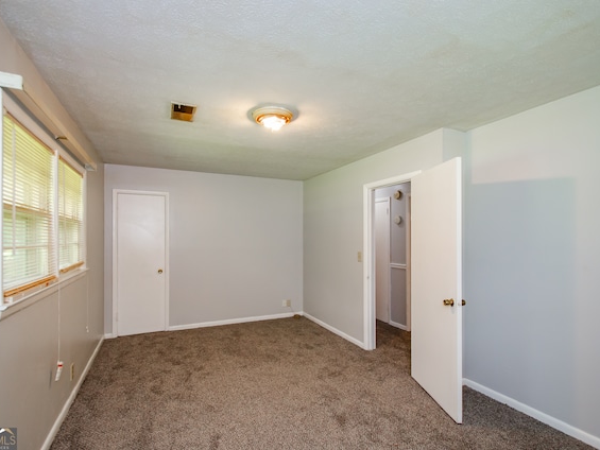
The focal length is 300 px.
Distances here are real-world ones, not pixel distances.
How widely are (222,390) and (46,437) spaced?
1.23 meters

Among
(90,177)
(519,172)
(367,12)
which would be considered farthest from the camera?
(90,177)

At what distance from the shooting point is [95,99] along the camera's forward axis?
2082 mm

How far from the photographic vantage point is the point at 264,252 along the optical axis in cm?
498

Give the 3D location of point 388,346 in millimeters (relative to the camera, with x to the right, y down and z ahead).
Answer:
(1083, 1505, 3774)

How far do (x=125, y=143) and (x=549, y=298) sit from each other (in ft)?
13.1

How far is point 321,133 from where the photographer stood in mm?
2821

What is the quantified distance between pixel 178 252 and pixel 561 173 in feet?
14.1

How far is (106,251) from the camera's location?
3974 mm

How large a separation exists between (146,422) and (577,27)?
346 cm

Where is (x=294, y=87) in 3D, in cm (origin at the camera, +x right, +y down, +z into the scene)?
(-4, -89, 196)

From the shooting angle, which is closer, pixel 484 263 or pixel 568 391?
pixel 568 391

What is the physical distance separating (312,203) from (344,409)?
3.13m

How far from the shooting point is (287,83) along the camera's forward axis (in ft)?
6.26

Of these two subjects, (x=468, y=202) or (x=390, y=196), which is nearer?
(x=468, y=202)

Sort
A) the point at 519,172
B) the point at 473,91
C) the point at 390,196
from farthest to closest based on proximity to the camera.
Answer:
the point at 390,196, the point at 519,172, the point at 473,91

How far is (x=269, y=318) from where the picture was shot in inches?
194

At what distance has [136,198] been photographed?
4.15 metres

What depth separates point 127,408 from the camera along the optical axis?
2357 mm

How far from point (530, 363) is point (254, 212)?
12.4ft

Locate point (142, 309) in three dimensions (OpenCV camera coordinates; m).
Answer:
(-2.22, 1.19, 4.17)

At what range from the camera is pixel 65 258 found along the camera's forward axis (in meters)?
2.42

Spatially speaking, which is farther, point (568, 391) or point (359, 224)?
point (359, 224)
